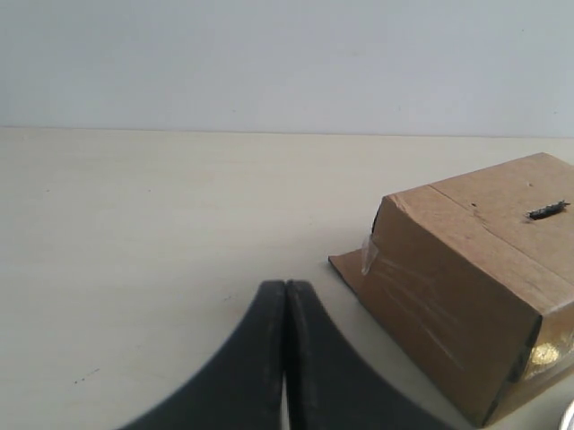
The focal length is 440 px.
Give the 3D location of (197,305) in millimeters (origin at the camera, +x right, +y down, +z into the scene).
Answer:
(-73, 93, 370)

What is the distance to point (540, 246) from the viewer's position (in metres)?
0.288

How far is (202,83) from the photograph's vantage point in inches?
25.31

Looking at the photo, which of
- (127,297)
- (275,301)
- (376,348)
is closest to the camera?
(275,301)

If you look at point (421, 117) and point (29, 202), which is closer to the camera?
point (29, 202)

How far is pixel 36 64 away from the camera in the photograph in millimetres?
612

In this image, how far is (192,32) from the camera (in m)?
0.600

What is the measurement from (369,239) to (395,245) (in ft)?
0.103

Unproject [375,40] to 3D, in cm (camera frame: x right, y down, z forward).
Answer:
(12.7, -21.7, 62.4)

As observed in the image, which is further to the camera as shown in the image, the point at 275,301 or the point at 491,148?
the point at 491,148

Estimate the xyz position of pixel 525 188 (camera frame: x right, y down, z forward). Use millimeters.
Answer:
(190, -5, 353)

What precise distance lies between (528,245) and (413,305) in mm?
85

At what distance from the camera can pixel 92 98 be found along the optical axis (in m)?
0.645

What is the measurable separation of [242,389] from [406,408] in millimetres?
24

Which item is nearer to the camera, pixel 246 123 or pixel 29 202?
pixel 29 202

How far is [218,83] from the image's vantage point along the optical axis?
0.645 metres

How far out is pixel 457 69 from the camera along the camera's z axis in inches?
25.90

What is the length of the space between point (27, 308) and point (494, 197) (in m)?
0.379

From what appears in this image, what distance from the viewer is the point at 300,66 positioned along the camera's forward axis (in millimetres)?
638

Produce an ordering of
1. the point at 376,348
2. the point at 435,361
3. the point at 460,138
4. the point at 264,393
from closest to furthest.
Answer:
the point at 264,393 → the point at 435,361 → the point at 376,348 → the point at 460,138

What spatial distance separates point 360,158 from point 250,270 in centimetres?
29.0

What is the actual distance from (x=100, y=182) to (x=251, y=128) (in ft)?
0.808

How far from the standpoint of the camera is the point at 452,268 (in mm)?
282
